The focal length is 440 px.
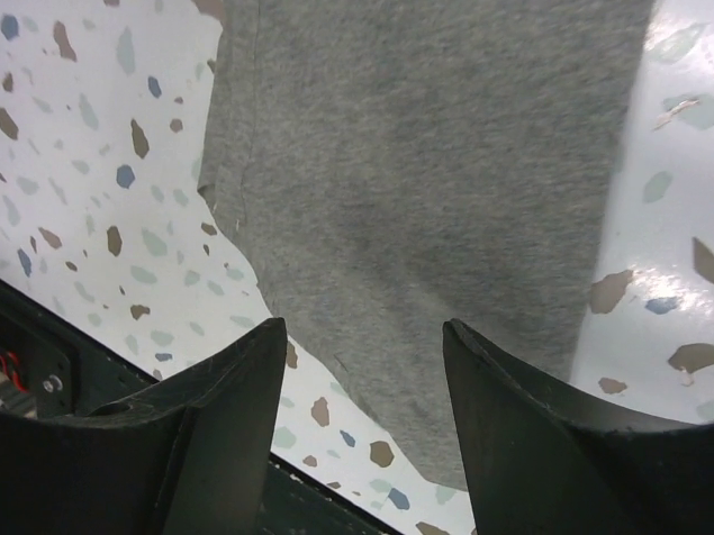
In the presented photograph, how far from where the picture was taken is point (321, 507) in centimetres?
27.7

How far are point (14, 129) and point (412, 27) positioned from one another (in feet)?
0.838

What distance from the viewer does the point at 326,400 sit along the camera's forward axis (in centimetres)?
24.6

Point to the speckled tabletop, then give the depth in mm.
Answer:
(88,166), 259 mm

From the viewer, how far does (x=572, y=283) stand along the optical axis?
0.559 feet

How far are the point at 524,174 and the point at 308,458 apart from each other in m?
0.207

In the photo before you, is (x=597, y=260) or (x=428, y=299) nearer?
(x=597, y=260)

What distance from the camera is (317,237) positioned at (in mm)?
211

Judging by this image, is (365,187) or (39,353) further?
(39,353)

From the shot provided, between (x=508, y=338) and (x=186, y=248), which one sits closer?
(x=508, y=338)

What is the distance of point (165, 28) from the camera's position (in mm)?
205

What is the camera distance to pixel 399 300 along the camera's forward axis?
20.5 cm

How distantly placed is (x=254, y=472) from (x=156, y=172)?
183 millimetres

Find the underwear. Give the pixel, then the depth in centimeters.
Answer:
(425,144), 17.5 centimeters

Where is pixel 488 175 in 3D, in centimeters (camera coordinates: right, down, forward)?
(5.1, -3.5, 17.0)

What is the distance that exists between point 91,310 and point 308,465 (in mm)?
184

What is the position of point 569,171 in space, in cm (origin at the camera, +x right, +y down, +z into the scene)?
(7.6, -3.5, 15.7)

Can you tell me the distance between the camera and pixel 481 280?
0.185 m

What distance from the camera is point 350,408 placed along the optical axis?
24.1cm
